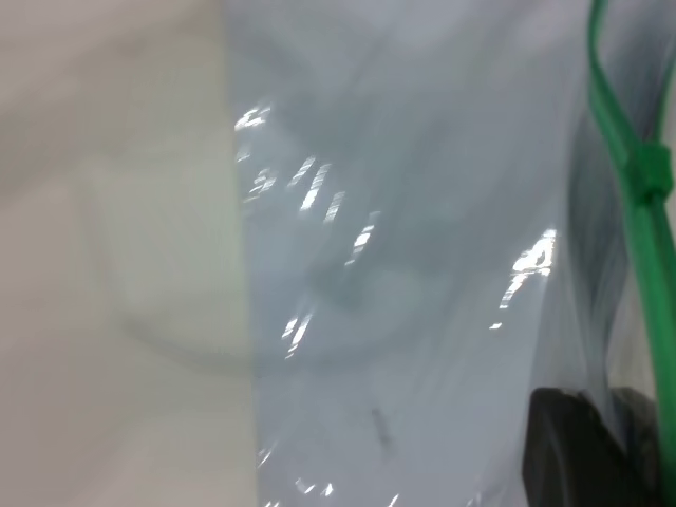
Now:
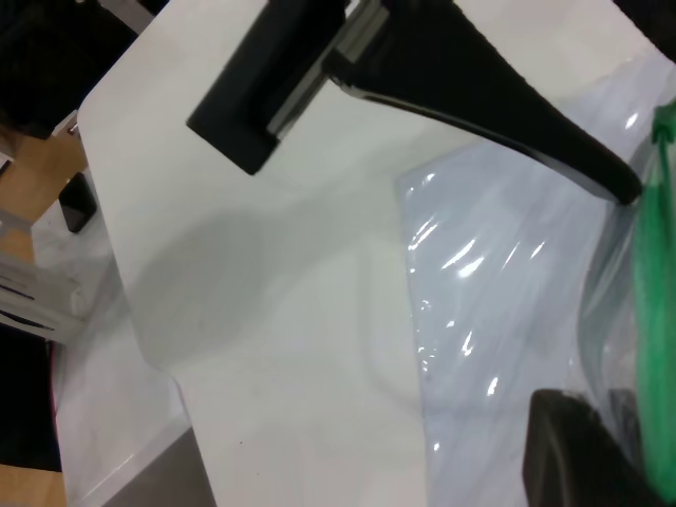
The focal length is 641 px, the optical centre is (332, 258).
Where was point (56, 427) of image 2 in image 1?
out of view
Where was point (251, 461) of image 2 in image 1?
out of view
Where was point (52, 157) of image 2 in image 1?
out of view
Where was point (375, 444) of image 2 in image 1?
[133, 389]
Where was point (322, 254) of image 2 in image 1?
[63, 164]
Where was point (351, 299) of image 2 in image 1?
[101, 220]
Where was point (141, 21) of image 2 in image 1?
out of view
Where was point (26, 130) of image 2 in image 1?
out of view
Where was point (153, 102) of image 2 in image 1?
out of view
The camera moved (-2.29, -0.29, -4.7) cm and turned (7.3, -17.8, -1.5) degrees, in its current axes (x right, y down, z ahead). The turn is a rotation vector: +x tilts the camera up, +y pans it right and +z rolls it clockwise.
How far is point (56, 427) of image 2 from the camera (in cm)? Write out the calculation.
Match in image 1: out of view, so can't triangulate
Estimated depth ≈ 100.8 cm
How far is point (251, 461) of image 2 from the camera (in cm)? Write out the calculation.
Match in image 1: out of view, so can't triangulate
Estimated depth ≈ 39.4 cm
